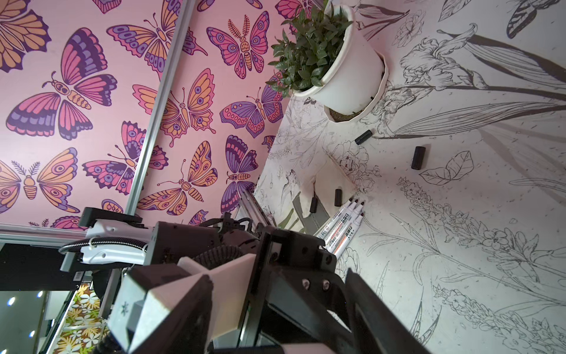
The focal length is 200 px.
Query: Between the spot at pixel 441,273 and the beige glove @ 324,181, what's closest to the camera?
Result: The spot at pixel 441,273 is in front.
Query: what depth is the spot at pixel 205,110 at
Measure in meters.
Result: 0.691 m from the camera.
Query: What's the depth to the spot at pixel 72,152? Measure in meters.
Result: Estimated at 0.589 m.
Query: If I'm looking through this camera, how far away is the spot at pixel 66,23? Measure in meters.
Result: Looks like 0.497 m.
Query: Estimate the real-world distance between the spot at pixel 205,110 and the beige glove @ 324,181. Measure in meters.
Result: I'd say 0.475 m.
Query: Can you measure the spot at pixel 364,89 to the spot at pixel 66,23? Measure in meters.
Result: approx 0.735 m
